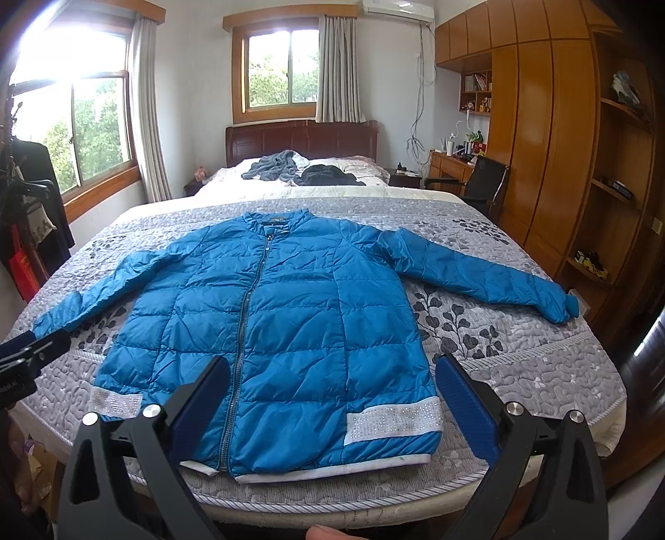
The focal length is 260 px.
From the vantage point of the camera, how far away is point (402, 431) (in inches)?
8.98

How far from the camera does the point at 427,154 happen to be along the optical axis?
277.4 centimetres

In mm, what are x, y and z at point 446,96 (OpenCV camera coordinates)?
(1399, -2307, 2305)

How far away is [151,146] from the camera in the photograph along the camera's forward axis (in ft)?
5.80

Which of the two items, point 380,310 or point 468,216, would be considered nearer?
point 380,310

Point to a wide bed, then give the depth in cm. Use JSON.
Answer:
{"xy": [540, 357], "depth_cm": 30.9}

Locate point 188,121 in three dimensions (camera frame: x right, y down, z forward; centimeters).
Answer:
(-192.1, -215.5, 249.9)

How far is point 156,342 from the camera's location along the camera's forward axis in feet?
0.96

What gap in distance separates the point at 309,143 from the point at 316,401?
9.849 ft

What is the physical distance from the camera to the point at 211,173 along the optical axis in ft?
9.78

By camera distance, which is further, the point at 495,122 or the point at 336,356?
the point at 495,122

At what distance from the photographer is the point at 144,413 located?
0.06 metres

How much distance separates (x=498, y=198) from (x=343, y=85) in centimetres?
203.1

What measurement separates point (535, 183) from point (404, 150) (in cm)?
191.3

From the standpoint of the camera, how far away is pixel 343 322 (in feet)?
1.10

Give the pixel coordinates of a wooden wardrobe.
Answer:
(552, 137)

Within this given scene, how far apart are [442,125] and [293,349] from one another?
334.4 cm

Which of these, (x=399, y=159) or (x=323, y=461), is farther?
(x=399, y=159)

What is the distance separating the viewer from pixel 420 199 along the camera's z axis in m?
0.81
